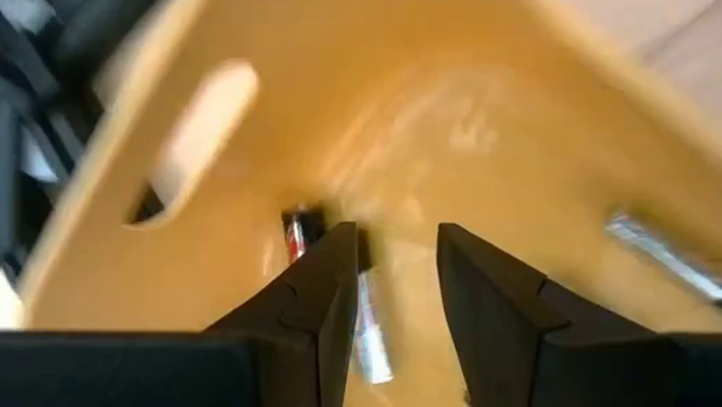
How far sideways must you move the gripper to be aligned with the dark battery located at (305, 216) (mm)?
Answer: Just about 30mm to the left.
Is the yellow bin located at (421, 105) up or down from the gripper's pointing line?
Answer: Move up.
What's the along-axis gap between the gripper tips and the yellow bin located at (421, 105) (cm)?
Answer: 4cm.
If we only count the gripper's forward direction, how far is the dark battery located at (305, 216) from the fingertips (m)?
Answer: That'd be 0.03m.
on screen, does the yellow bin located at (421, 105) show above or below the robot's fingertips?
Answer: In the camera image, the yellow bin located at (421, 105) is above the robot's fingertips.
